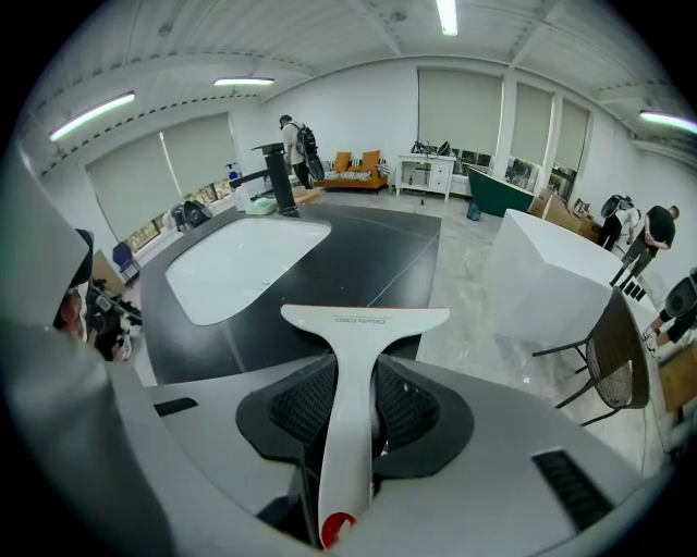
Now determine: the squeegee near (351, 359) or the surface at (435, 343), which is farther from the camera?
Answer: The surface at (435, 343).
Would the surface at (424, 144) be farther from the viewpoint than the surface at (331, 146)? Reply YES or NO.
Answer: NO.
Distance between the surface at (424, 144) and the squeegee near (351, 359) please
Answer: 366.9 cm.
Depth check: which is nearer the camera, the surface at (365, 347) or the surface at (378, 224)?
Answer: The surface at (365, 347).
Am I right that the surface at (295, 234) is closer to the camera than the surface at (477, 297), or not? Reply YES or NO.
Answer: YES.
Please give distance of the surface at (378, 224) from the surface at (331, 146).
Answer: 400.6 cm.
